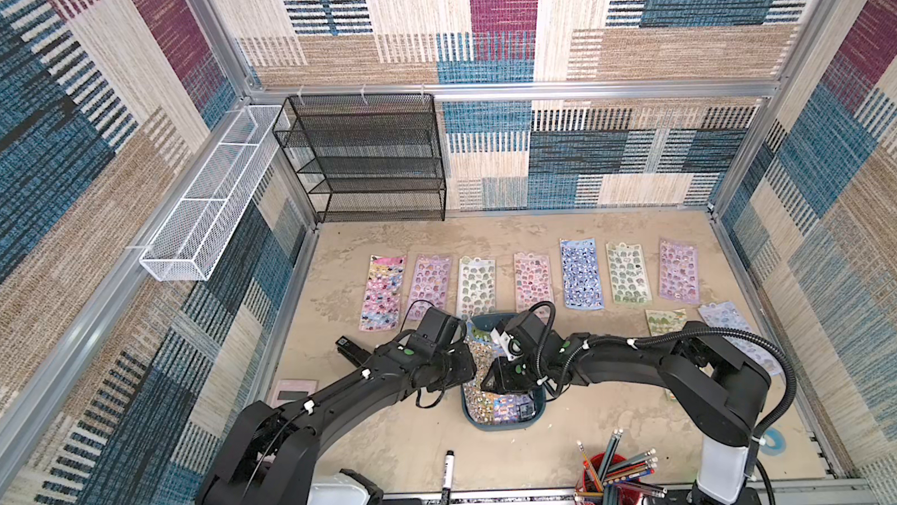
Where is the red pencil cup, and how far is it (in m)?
(608, 488), 0.724 m
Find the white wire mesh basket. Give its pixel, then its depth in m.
(195, 235), 0.728 m
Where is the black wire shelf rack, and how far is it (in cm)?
(353, 157), 112.1 cm
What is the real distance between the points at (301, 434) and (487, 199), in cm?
88.7
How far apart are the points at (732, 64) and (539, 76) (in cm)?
42.7
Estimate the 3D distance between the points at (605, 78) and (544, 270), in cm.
47.8
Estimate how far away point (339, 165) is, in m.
1.123
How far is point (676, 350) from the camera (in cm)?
53.6
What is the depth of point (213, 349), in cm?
84.1
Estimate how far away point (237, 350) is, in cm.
91.7
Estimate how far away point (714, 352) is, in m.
0.516
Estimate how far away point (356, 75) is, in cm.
93.7
